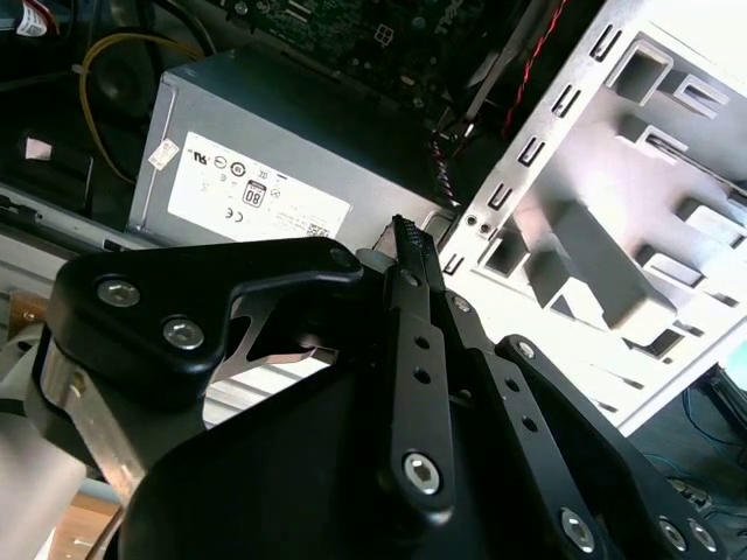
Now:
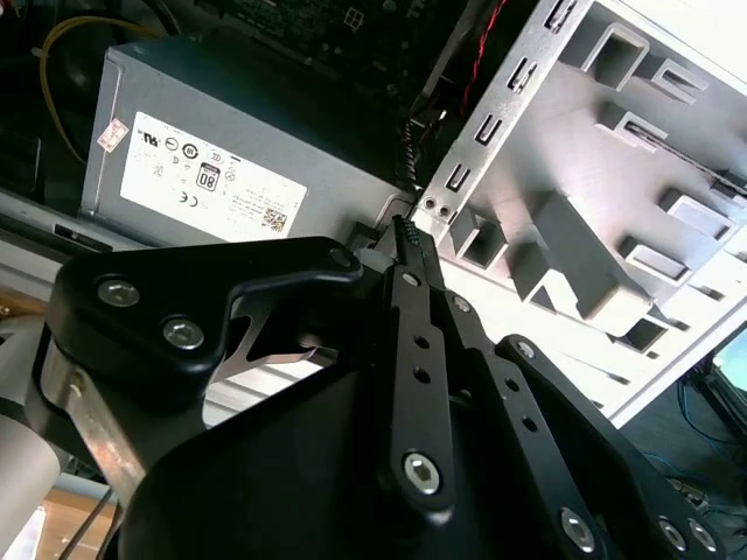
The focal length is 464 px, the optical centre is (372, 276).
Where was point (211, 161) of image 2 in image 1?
[258, 179]
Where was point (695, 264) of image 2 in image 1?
[711, 272]
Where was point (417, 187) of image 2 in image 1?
[455, 203]
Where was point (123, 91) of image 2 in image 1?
[175, 112]
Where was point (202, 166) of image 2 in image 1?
[249, 183]
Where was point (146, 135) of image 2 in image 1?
[196, 154]
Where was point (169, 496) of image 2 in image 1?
on the gripper
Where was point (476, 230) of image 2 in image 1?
[499, 239]
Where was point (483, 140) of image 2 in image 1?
[526, 161]
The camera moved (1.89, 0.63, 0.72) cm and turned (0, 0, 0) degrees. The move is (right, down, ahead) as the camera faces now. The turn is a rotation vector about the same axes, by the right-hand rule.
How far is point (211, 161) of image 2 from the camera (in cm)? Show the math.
In image 1: (258, 179)
Lens distortion: small
With the camera's turn undone = (258, 179) rotated by (0, 0, 0) degrees = (258, 179)
Shift in x = 258 - 211 = 47 px
Pixels from centre = 258 - 372 = -114 px
Depth = (focal length * move right - pixels from centre * move ahead) / shift = (464 * 1.89 - (-114) * 0.72) / 47 = (876.96 - (-82.08)) / 47 = 959.04 / 47 = 20.4 cm
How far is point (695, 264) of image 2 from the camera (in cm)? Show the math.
In image 1: (711, 272)
Lens distortion: small
With the camera's turn undone = (711, 272) rotated by (0, 0, 0) degrees = (711, 272)
Shift in x = 711 - 695 = 16 px
Pixels from centre = 711 - 372 = 339 px
Depth = (focal length * move right - pixels from centre * move ahead) / shift = (464 * 1.89 - 339 * 0.72) / 16 = (876.96 - 244.08) / 16 = 632.88 / 16 = 39.6 cm
